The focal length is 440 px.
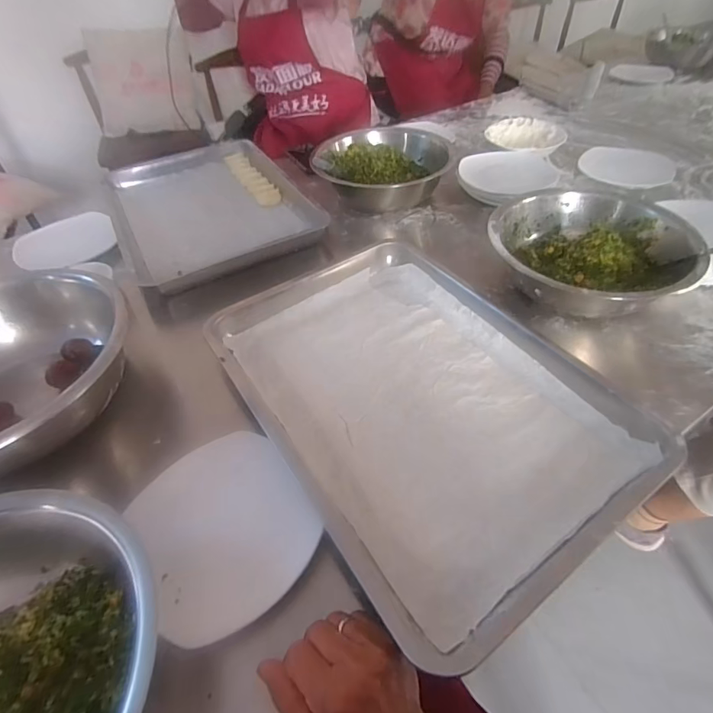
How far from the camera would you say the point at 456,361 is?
0.577 metres

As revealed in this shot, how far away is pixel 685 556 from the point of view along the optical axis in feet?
3.072

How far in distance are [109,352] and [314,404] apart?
0.243 metres

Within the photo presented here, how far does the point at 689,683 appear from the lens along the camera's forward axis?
841 mm

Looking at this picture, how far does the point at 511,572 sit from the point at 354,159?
84.2 centimetres

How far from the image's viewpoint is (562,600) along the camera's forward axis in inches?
35.60

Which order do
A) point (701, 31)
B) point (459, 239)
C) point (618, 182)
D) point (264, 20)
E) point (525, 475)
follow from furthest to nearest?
point (701, 31) → point (264, 20) → point (618, 182) → point (459, 239) → point (525, 475)

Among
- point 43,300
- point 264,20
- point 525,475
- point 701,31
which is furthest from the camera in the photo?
point 701,31

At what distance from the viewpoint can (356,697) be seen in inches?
12.00

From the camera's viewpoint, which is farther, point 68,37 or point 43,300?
point 68,37

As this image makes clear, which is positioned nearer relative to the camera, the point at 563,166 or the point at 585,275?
the point at 585,275

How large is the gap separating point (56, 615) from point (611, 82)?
184.6 centimetres

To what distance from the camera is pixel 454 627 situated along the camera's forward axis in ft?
1.186

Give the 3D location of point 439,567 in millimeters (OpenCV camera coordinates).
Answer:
(75, 190, 401)

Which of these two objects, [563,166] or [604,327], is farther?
[563,166]

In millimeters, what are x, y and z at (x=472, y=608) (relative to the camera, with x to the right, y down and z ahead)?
(98, 209, 371)

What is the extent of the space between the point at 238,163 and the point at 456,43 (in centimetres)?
110.5

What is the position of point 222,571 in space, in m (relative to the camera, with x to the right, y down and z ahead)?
(-0.127, 0.203, 0.427)

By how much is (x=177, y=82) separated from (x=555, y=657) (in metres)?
2.241

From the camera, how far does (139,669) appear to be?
306 mm

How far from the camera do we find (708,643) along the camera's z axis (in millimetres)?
864

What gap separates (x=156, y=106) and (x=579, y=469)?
2069 millimetres

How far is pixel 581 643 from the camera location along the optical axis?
86.3 cm
